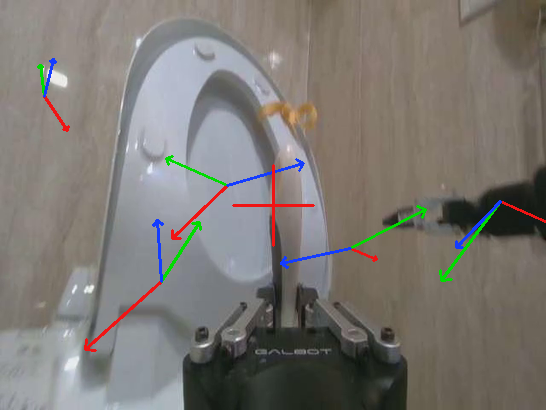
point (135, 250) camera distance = 34.0 cm.
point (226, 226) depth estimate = 50.4 cm.
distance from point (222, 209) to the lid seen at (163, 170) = 15.3 cm.
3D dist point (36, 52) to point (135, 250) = 47.0 cm.
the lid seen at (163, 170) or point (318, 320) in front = Point (318, 320).
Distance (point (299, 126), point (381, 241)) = 36.9 cm.
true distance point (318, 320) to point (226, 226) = 37.0 cm.
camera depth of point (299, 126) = 59.1 cm.
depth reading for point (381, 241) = 77.9 cm.
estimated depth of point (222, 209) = 50.5 cm.
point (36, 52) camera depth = 55.8 cm.
